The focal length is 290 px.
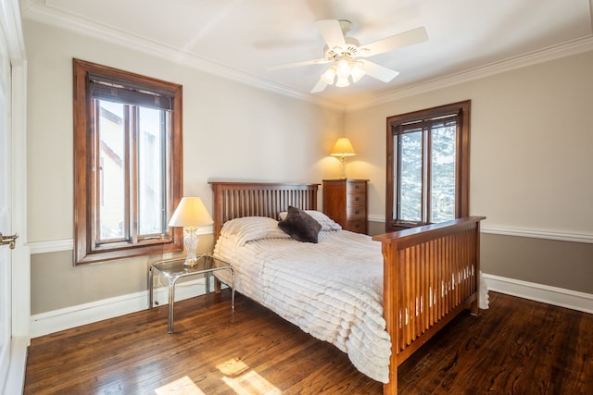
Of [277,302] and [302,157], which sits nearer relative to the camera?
[277,302]

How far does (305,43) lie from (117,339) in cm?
304

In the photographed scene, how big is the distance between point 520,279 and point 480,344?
148 centimetres

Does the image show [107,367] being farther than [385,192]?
No

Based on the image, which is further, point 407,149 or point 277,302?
point 407,149

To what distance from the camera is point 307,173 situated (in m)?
4.41

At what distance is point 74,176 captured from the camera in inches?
97.3

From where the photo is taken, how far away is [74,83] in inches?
96.8

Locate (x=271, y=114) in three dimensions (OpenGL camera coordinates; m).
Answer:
(-0.34, 1.11, -3.91)

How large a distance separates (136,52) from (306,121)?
2296 millimetres

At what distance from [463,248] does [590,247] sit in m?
1.40

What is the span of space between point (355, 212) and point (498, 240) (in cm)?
178

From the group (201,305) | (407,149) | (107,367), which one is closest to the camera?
(107,367)

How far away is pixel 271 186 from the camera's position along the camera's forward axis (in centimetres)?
378

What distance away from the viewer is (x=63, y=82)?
2422 mm

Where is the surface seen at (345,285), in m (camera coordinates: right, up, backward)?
(0.31, -0.56, -1.87)

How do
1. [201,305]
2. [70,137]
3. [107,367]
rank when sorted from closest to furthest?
[107,367] < [70,137] < [201,305]

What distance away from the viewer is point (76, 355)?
206 cm

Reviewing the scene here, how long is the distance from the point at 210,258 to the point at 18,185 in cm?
164

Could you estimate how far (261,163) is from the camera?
12.5ft

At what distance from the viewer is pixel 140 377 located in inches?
72.1

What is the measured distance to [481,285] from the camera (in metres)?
2.75

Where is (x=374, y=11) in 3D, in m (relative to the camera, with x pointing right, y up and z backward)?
(0.62, 1.47, -2.32)
